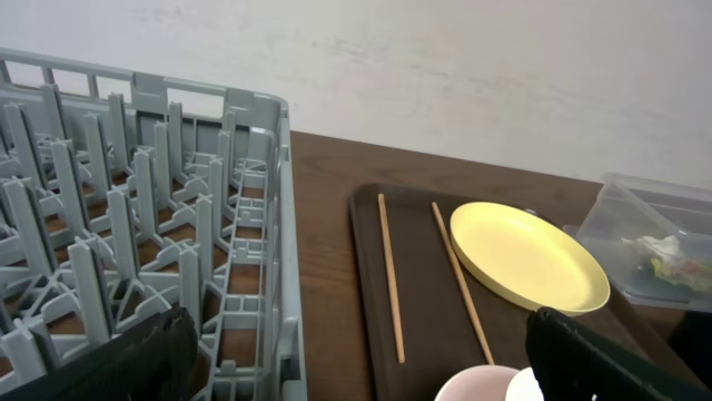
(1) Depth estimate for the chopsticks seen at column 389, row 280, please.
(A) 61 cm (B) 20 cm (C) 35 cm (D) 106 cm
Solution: C
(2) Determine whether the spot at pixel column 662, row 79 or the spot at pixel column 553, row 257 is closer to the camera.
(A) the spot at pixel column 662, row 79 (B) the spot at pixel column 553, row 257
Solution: B
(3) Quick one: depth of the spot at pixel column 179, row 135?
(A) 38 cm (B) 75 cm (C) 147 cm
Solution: A
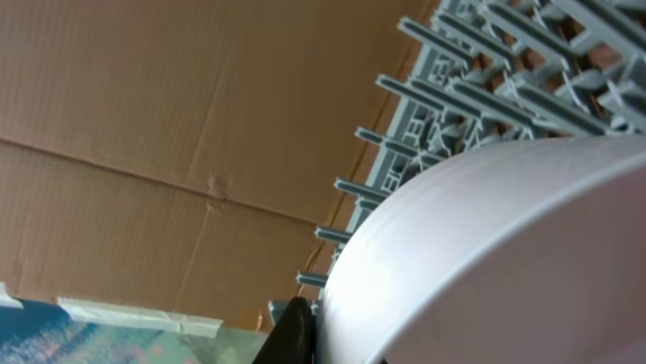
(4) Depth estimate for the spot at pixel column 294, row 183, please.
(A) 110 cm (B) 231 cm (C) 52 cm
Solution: C
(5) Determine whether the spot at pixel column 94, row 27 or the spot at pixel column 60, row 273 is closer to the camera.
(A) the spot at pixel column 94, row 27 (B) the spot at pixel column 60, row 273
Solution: A
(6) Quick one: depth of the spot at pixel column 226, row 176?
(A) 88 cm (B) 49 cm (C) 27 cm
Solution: B
